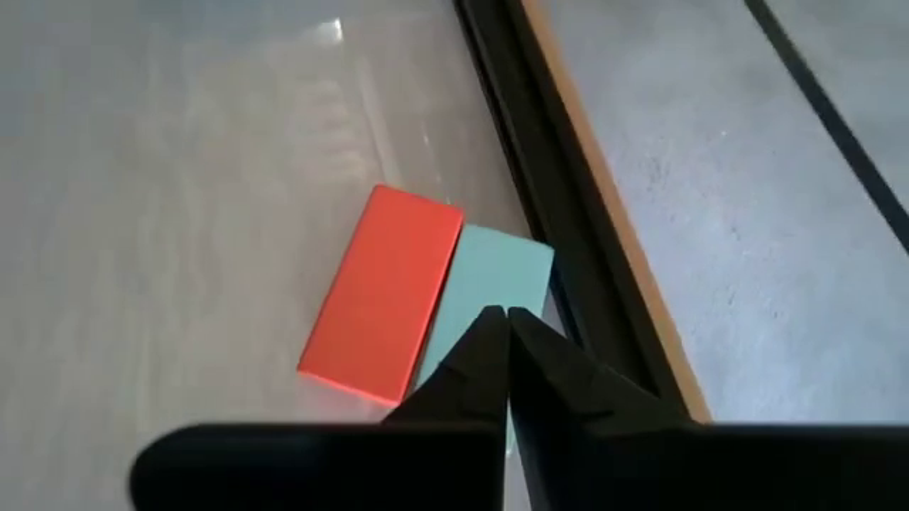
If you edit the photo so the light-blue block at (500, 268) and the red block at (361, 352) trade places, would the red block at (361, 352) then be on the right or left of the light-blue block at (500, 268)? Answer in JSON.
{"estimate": "right"}
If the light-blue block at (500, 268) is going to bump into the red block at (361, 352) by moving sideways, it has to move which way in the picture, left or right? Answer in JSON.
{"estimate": "left"}
